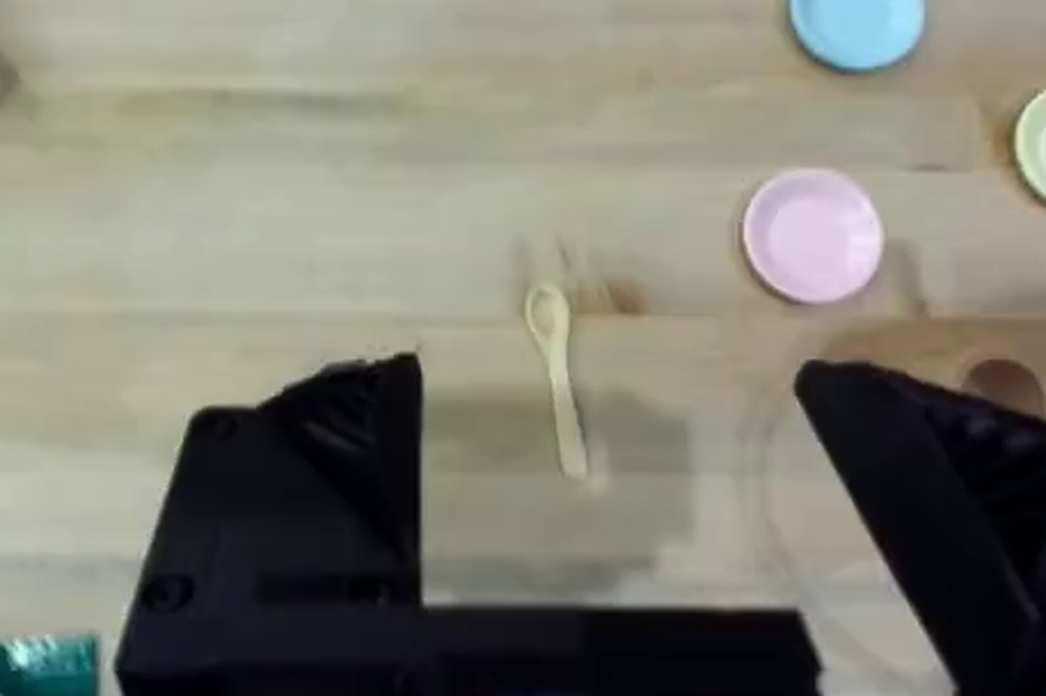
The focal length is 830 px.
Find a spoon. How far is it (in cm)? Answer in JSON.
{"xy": [550, 312], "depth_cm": 48.0}
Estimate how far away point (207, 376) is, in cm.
47.4
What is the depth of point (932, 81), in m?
0.504
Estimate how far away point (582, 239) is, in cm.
48.8
